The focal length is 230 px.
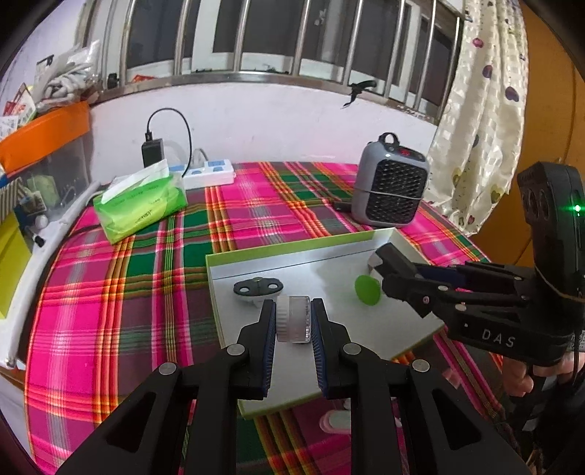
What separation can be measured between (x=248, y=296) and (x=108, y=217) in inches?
8.90

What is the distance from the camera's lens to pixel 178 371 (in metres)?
0.064

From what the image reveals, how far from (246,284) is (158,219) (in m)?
0.177

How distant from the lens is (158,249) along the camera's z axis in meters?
0.243

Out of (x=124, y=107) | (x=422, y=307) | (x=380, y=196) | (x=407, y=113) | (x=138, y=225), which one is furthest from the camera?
(x=407, y=113)

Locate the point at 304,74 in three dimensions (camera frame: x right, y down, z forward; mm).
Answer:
(32, -466, 471)

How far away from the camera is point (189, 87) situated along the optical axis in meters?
0.362

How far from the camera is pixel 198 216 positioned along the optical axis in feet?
1.003

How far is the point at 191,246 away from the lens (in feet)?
0.829

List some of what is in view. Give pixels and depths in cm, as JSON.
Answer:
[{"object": "half-hidden green disc", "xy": [368, 289], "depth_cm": 21.5}, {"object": "translucent cylinder", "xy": [293, 323], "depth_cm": 11.3}]

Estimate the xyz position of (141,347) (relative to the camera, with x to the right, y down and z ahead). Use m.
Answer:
(-0.133, 0.087, 0.152)

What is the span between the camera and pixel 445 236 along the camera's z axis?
1.195 ft

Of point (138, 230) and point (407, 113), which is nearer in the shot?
point (138, 230)

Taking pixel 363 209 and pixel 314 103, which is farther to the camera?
pixel 314 103

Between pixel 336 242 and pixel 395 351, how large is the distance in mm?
137

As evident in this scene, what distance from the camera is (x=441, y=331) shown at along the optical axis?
20.3 centimetres

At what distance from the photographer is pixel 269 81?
41.1cm

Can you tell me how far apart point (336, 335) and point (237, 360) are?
0.041m
